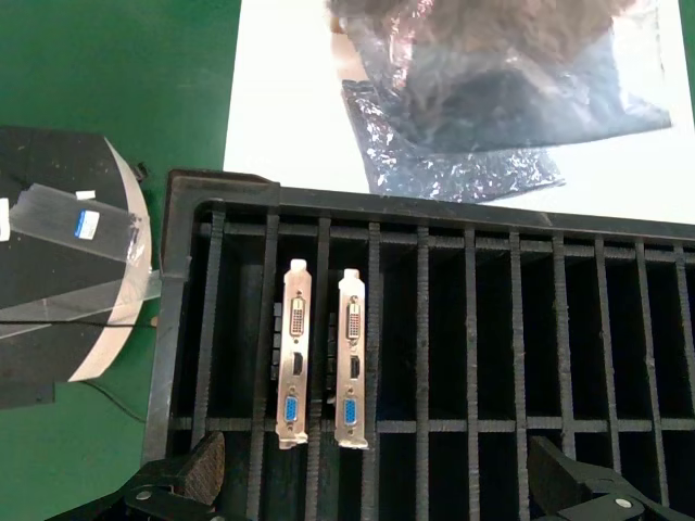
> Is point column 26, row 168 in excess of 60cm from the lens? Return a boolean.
True
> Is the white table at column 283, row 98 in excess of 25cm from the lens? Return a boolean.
True
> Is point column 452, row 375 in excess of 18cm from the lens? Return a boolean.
True
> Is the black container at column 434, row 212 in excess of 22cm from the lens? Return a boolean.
True
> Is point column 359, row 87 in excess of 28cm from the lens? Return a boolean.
True
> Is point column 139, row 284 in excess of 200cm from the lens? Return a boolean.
False
